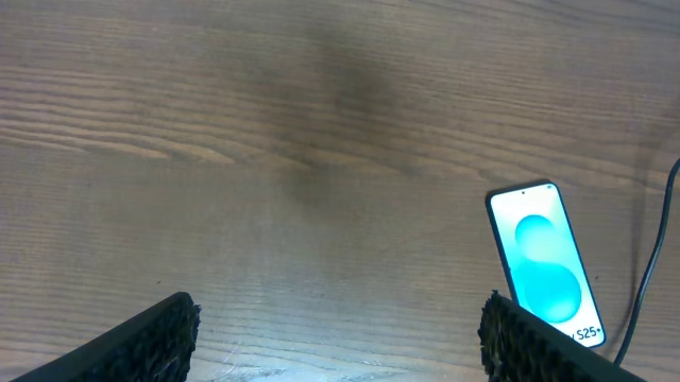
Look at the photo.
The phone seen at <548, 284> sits 30.1 centimeters from the gripper's fingertips.
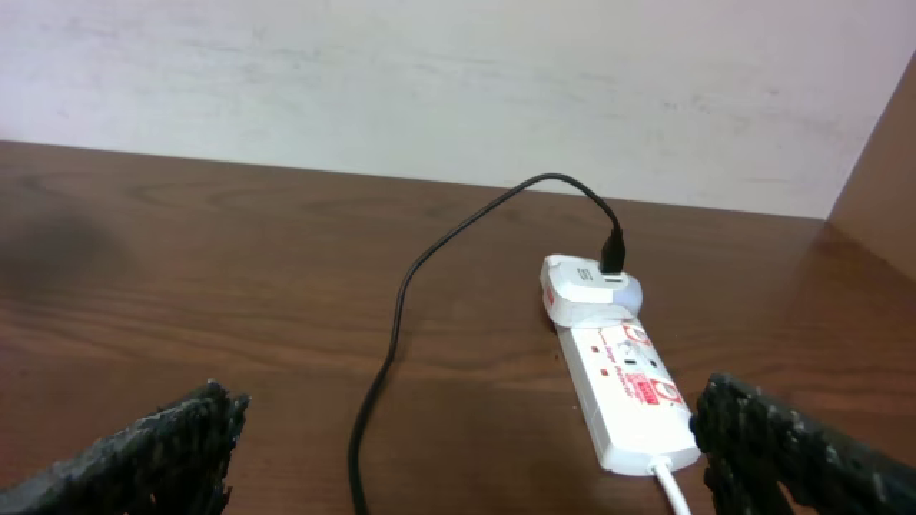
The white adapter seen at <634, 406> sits 23.0 centimeters from the gripper's fingertips.
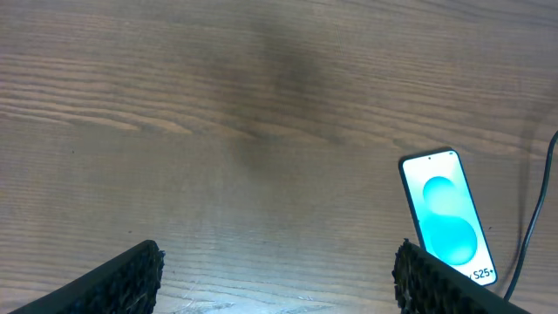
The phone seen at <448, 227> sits 30.0 centimeters from the gripper's fingertips.
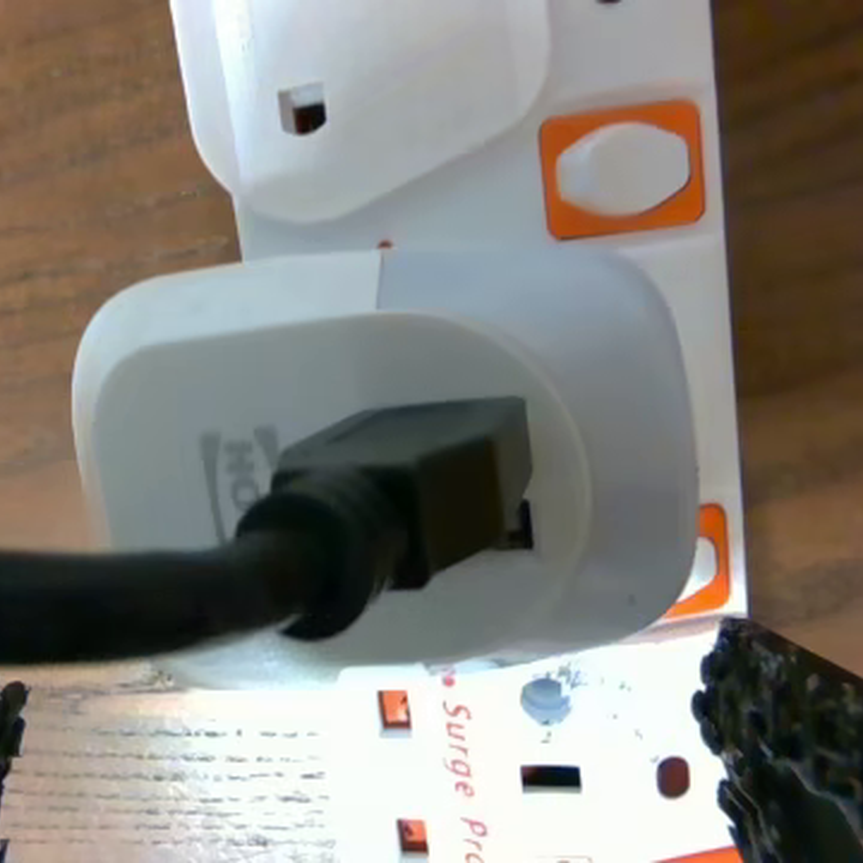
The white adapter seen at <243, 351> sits 4.6 centimeters from the gripper's fingertips.
